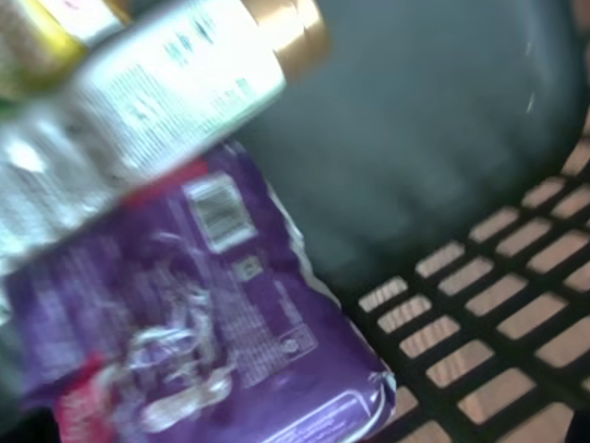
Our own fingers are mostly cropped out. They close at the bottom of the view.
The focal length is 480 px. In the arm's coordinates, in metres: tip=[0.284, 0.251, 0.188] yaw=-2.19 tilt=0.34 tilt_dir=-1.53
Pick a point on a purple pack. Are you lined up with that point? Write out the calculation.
Purple pack: pixel (205, 372)
Where the gripper would land: (237, 301)
Error right in the picture ≈ -0.014 m
Error up in the picture ≈ -0.021 m
Picture right, in the arm's axes = (cos(yaw), sin(yaw)) = (cos(-2.19), sin(-2.19)) = (-0.580, -0.814)
Picture up, in the arm's axes = (-sin(yaw), cos(yaw)) = (0.814, -0.580)
Move = error right × picture right + error up × picture up = -0.014 × (-0.580, -0.814) + (-0.021) × (0.814, -0.580) = (-0.009, 0.024) m
Target = tip + move = (0.284, 0.251) + (-0.009, 0.024) = (0.275, 0.275) m
Length of the move = √((-0.009)² + 0.024²) = 0.026 m
Lined up (within 0.02 m)? 0.026 ≥ 0.02, so no
